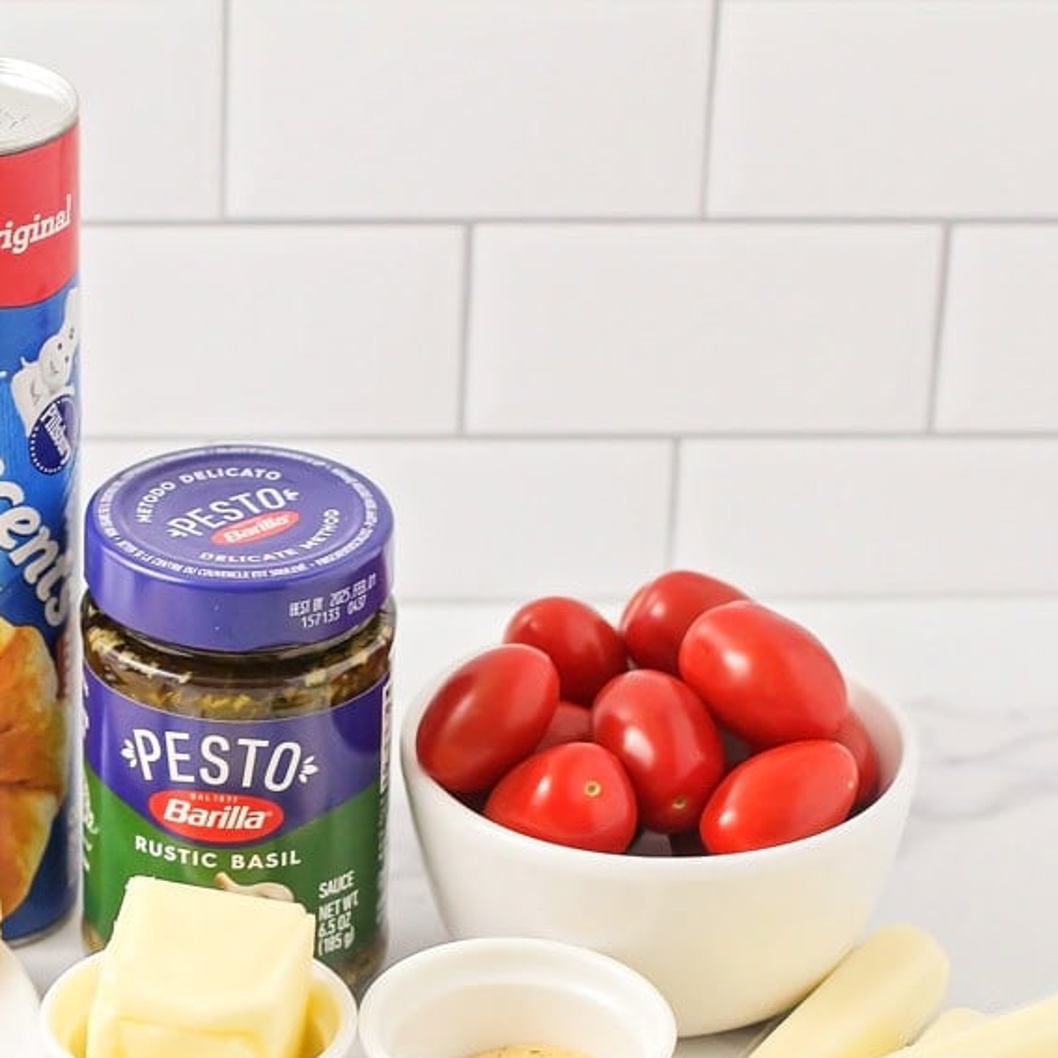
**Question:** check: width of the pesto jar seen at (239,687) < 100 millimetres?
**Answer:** yes

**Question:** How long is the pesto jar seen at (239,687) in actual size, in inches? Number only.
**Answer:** 5

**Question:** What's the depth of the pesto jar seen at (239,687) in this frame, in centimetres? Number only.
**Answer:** 89

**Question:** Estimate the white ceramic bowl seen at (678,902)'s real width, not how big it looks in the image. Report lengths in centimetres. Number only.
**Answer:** 9

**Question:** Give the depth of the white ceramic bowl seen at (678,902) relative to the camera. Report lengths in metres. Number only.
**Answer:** 0.89

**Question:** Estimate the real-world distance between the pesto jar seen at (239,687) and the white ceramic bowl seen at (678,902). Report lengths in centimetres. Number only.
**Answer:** 10

